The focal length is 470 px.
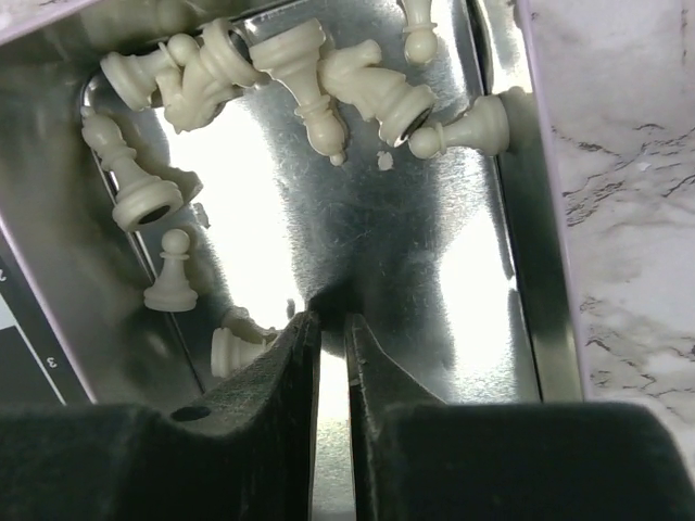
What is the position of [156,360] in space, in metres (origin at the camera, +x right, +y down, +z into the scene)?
(-0.059, 0.031, 0.146)

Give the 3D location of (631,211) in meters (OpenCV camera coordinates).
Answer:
(0.084, -0.015, 0.139)

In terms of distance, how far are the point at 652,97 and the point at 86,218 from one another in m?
0.16

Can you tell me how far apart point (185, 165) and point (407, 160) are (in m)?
0.07

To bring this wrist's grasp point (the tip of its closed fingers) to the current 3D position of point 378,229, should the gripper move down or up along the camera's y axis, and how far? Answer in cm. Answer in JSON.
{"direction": "up", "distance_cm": 2.9}

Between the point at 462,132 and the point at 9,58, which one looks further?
the point at 462,132

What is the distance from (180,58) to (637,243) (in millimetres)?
142

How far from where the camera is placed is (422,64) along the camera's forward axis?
12.6 centimetres

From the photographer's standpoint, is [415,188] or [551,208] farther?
[415,188]

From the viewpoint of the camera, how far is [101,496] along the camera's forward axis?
1.21 inches

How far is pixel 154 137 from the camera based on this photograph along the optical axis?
14.1cm

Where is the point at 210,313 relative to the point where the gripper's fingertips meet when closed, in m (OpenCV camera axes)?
(-0.041, -0.002, 0.009)

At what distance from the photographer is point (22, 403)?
15.9cm

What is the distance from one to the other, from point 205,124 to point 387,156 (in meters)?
0.05

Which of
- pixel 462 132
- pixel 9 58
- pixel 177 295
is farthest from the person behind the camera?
pixel 177 295

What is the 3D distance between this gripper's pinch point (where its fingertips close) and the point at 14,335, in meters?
0.10

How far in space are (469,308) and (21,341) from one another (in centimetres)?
14.5

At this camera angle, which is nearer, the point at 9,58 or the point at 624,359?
the point at 9,58

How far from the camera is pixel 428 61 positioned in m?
0.12

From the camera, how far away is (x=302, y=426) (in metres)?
0.10

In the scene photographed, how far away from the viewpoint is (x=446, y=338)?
153 millimetres

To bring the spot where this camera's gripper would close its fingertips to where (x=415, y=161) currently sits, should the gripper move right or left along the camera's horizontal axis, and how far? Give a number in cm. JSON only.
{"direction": "right", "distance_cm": 2.5}

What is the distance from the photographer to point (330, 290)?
0.498 feet

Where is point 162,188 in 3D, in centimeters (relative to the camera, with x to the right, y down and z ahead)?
(-5.1, -2.0, 12.9)

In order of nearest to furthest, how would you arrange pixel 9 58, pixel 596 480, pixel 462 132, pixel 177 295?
1. pixel 596 480
2. pixel 9 58
3. pixel 462 132
4. pixel 177 295

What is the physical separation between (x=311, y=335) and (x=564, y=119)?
9.3cm

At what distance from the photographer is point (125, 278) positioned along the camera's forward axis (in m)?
0.14
